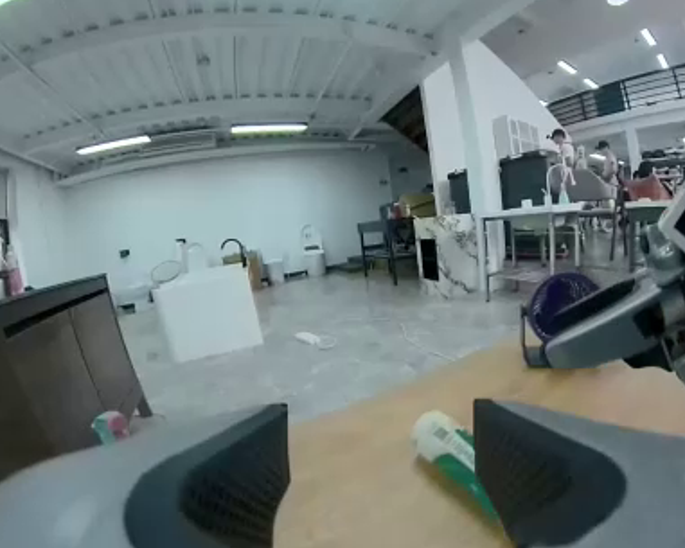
straight-line distance the surface at 432,295 to the surface at 409,27 ... 2.91m
est. distance the surface at 297,247 to the surface at 421,318 ... 3.64m
additional distance the surface at 326,202 beyond the surface at 353,42 ... 3.14m
the surface at 326,202 / the surface at 353,42 distance ... 3.28m
camera range to the surface at 421,318 ... 2.10m
distance from camera to the surface at 409,27 ... 2.23m
